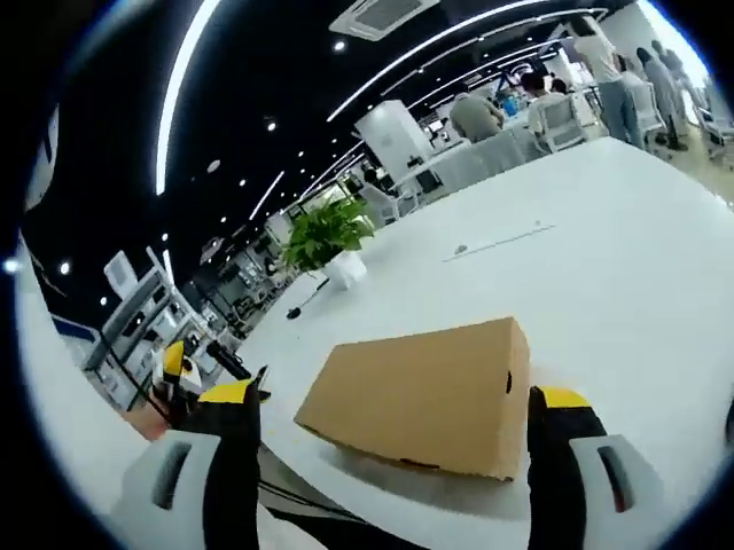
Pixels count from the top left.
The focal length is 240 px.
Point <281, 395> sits 58.0 centimeters from the camera.
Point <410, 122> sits 466.5 centimeters from the camera.
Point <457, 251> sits 60.9 centimeters from the camera.
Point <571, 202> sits 42.3 centimeters from the camera.
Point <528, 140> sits 191.6 centimeters from the camera.
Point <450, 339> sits 25.3 centimeters from the camera.
